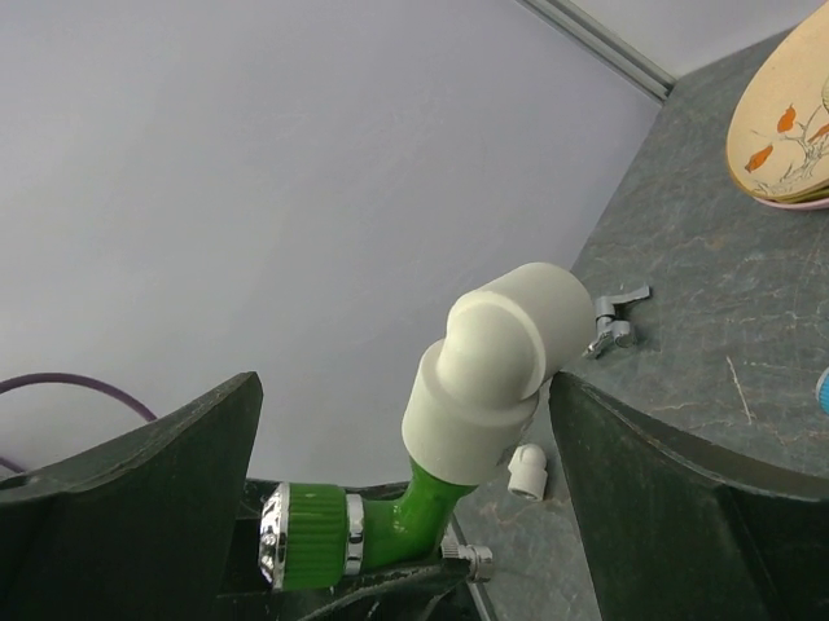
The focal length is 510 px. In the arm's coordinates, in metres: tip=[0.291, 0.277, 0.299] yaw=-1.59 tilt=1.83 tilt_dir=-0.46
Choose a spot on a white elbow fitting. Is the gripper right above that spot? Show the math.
White elbow fitting: at (516, 329)
Where the gripper would land: (464, 414)
Gap right in the picture ≈ 0.031 m
Gap up in the picture ≈ -0.001 m
Picture right, in the arm's axes = (cos(yaw), sin(yaw)) = (cos(-1.59), sin(-1.59)) = (-0.019, -1.000)
Picture up, in the arm's axes = (-sin(yaw), cos(yaw)) = (1.000, -0.019)
Move = gap right * picture right + gap up * picture up = 0.031 * (-0.019, -1.000) + (-0.001) * (1.000, -0.019) = (-0.002, -0.031) m
New position = tip + move = (0.291, 0.277) + (-0.002, -0.031) = (0.289, 0.246) m
Length of the move = sqrt((-0.002)^2 + (-0.031)^2) = 0.031 m
Lined up (within 0.02 m)? 0.031 >= 0.02, so no
